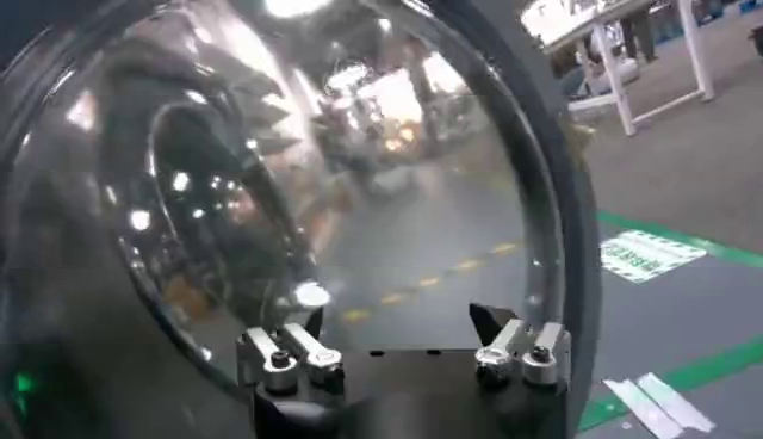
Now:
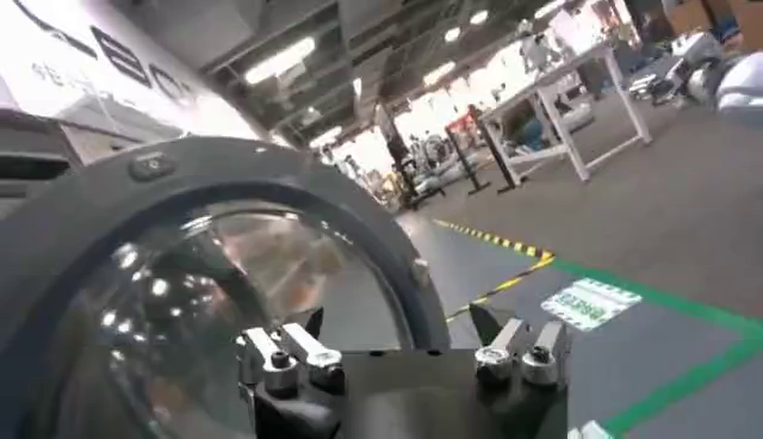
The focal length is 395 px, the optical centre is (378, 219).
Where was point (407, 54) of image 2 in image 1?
out of view
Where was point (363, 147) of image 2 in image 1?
[384, 91]
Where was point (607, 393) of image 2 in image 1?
[669, 345]
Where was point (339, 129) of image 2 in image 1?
[362, 70]
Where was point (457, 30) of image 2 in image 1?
out of view
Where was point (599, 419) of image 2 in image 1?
[658, 373]
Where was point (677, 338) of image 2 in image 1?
[757, 294]
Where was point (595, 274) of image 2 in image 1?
[645, 227]
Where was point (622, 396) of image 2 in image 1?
[689, 350]
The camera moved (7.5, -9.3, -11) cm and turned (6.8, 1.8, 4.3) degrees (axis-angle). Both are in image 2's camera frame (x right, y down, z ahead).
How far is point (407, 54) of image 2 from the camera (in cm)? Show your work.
Same point in image 1: out of view, so can't triangulate
Depth by eye ~ 683.7 cm
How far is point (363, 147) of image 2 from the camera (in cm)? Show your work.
Same point in image 1: (384, 91)
Lens distortion: small
Corrected for the turn = (384, 91) rotated by (-6.8, -1.8, -4.3) degrees = (364, 141)
Disparity in y = 141 - 147 = -6 px, too small to triangulate
Depth by eye ~ 641.1 cm
